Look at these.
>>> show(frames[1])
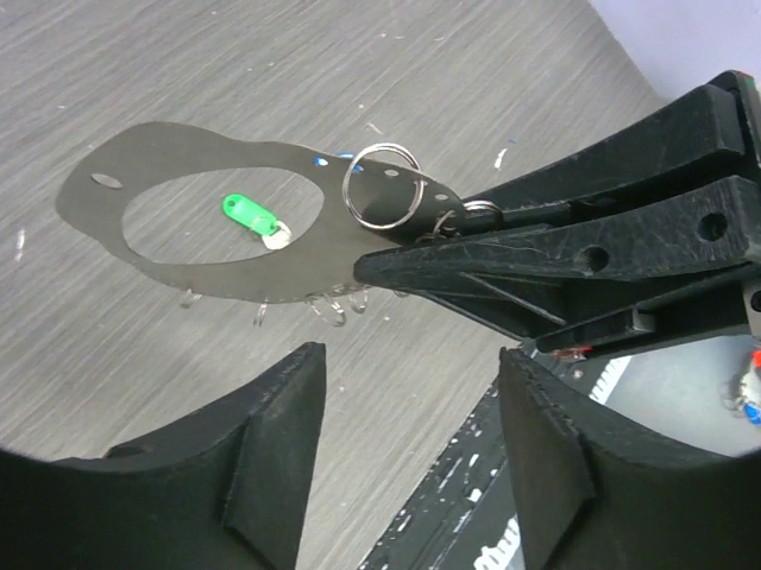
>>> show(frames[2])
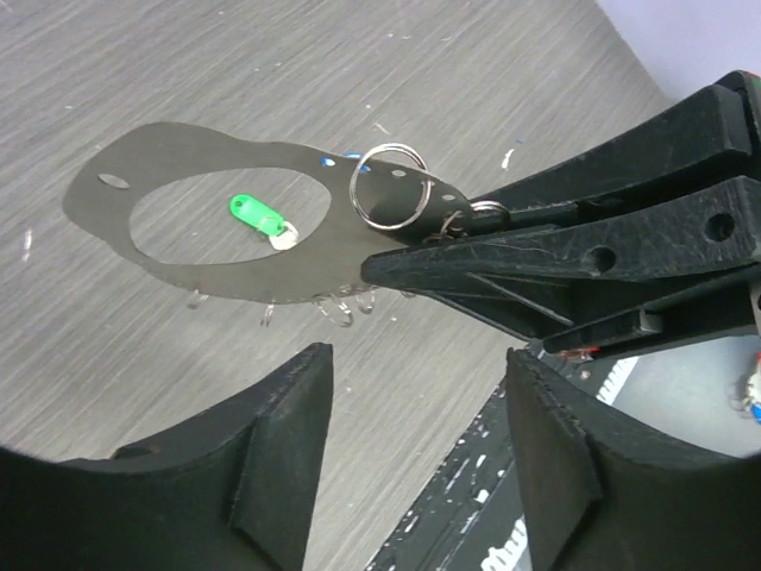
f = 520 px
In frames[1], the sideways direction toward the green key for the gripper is left.
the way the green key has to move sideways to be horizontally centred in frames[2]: right.
